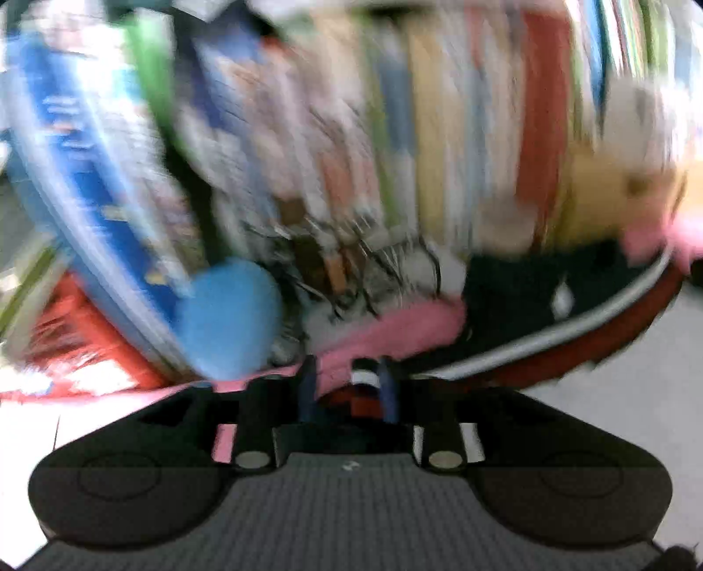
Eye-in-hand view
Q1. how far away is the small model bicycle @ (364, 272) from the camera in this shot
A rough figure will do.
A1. About 24 centimeters

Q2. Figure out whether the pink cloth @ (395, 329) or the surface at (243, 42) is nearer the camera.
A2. The surface at (243, 42)

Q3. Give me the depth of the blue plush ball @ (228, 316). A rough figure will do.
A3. About 17 centimeters

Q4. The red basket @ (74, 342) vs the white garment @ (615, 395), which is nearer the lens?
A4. The white garment

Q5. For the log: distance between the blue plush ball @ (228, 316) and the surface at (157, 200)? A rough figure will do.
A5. About 8 centimeters

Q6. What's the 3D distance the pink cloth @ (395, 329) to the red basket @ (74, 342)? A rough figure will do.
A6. About 23 centimeters

